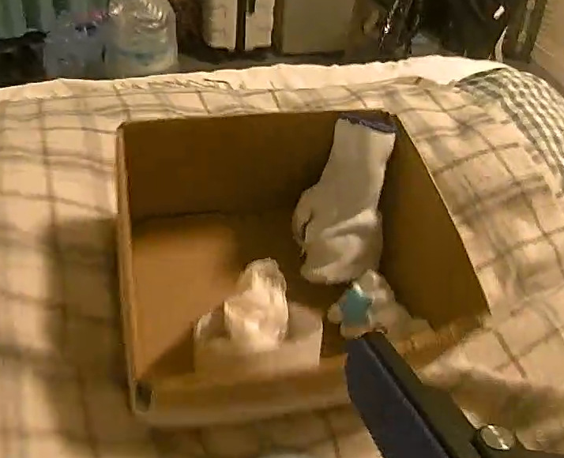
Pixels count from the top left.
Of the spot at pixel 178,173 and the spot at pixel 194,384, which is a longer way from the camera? The spot at pixel 178,173.
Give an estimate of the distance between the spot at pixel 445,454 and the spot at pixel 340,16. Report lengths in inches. About 87.1 inches.
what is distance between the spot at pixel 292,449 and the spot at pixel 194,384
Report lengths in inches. About 5.3 inches.
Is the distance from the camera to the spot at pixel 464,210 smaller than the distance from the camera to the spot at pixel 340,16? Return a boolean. True
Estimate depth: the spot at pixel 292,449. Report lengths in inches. About 12.6 inches.
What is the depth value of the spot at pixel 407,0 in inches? About 54.5 inches.
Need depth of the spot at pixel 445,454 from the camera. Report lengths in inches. About 3.0 inches.
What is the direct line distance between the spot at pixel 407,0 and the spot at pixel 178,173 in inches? About 51.7 inches.
